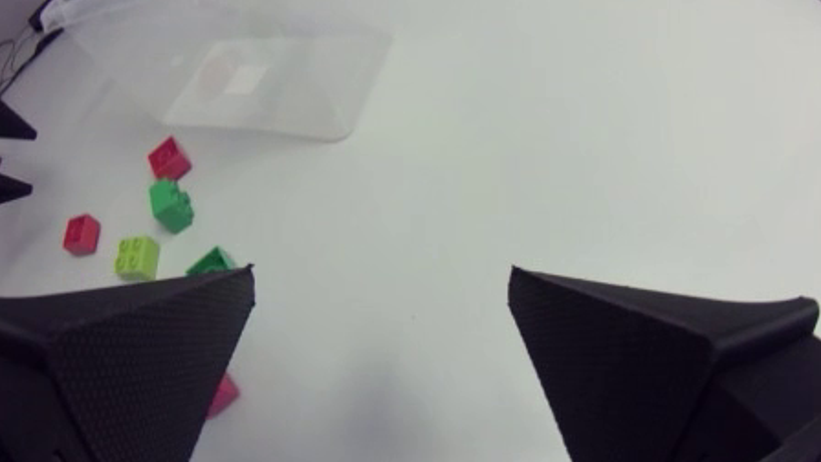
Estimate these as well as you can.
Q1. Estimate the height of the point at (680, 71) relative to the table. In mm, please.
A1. Its height is 0 millimetres.

